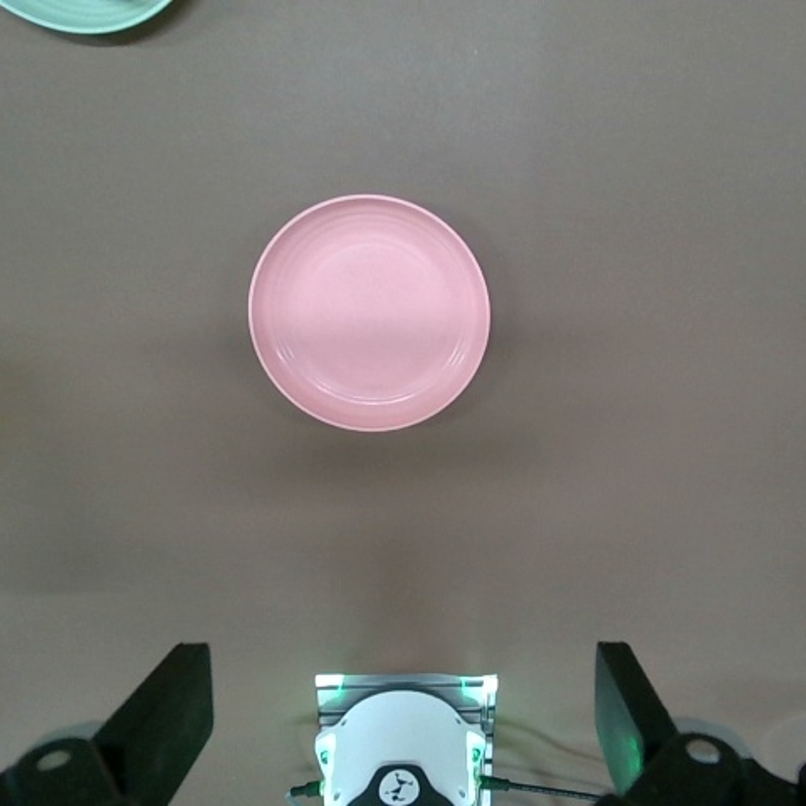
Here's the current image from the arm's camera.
Query: Distance and direction, both horizontal and vertical, from the gripper's aim to the pink plate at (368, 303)?
Result: Left: 5.7 centimeters / up: 11.9 centimeters.
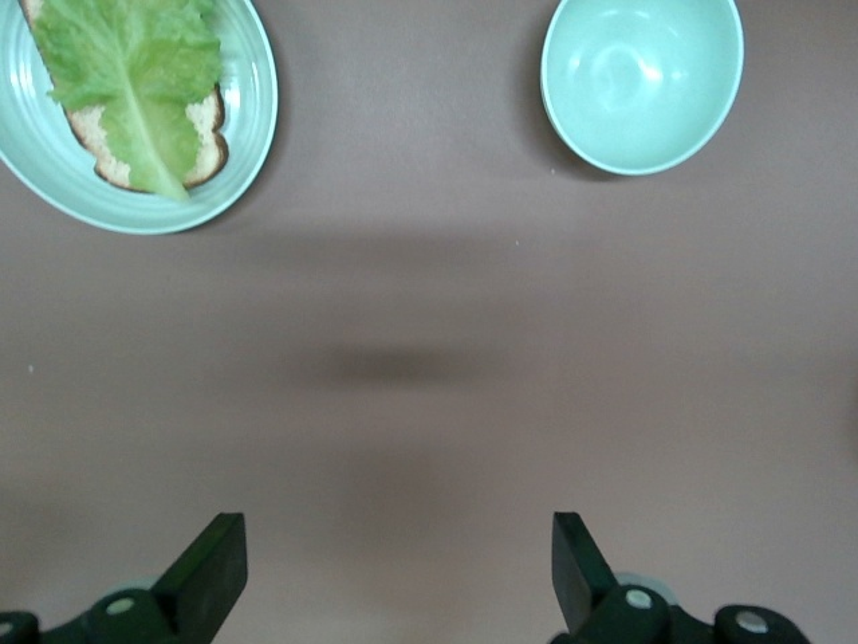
Query: Distance and direction, both horizontal and vertical, from the gripper's aim to the plate at (40, 148)?
Result: Left: 26.3 centimeters / up: 17.0 centimeters.
